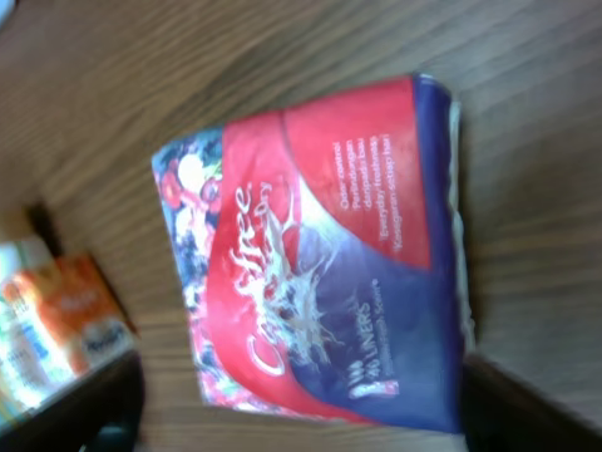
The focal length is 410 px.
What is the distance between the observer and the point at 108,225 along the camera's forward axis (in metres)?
0.272

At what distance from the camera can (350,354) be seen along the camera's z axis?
0.505ft

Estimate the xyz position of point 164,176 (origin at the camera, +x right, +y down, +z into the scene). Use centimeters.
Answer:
(-5.8, -2.1, 17.2)

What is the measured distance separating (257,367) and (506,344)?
0.370 feet

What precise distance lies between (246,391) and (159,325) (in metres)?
0.115

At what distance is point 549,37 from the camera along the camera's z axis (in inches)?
6.07

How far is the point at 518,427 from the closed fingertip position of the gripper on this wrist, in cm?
4.6

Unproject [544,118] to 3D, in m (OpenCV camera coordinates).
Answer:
(0.097, -0.043, 0.161)

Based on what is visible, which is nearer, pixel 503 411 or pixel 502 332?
pixel 503 411

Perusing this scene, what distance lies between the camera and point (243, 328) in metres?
0.170

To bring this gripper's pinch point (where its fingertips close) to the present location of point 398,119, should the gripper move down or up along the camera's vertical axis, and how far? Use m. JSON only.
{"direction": "up", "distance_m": 0.069}

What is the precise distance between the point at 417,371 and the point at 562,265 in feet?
0.265

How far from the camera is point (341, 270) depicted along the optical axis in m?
0.149

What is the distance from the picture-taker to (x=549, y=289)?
17.3 cm

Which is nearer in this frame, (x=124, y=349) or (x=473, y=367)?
(x=473, y=367)

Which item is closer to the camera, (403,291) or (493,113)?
(403,291)

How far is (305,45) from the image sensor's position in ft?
0.632

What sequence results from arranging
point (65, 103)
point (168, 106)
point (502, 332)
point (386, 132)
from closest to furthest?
point (386, 132)
point (502, 332)
point (168, 106)
point (65, 103)

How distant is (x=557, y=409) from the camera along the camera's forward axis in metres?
0.067

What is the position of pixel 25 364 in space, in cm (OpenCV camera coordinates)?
(-17.3, 8.7, 25.3)

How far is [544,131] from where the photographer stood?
0.162 m

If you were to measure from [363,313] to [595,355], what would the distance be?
10.7cm

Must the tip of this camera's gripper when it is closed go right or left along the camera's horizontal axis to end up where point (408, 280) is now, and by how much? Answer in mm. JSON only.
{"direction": "right", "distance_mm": 37}

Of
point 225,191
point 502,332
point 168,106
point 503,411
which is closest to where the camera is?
point 503,411

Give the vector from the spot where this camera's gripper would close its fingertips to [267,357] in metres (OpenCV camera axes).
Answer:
(-0.013, 0.020, 0.074)

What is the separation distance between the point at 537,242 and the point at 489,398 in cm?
11.6

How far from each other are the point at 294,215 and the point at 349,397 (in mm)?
74
